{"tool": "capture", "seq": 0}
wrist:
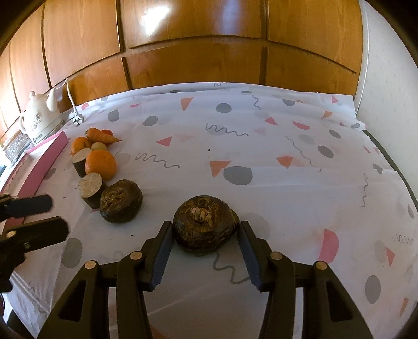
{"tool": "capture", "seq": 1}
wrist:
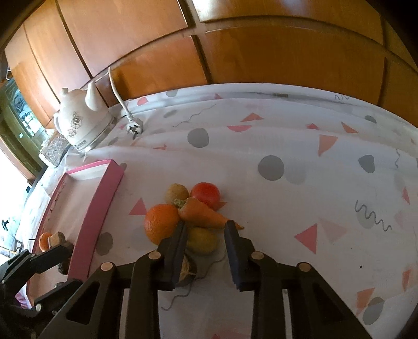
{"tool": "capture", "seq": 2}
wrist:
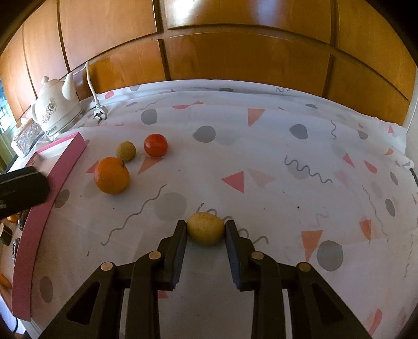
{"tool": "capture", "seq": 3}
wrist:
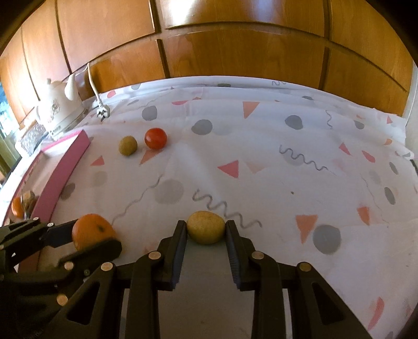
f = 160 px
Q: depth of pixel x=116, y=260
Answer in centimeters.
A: 10.9 cm
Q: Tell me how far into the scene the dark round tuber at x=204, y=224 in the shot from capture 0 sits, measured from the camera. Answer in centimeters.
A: 10.0 cm
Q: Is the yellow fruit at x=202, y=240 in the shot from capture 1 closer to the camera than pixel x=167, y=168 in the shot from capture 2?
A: Yes
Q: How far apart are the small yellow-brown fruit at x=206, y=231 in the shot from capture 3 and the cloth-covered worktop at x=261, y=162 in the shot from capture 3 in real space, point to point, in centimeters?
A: 10.2 cm
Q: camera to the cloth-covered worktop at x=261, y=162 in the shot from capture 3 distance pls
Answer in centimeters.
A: 16.7 cm
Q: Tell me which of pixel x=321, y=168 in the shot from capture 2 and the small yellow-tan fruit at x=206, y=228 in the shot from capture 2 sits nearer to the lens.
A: The small yellow-tan fruit at x=206, y=228 in the shot from capture 2
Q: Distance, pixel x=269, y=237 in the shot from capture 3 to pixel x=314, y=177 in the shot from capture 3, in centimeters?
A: 8.9 cm
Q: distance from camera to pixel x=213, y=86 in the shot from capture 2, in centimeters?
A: 30.8 cm
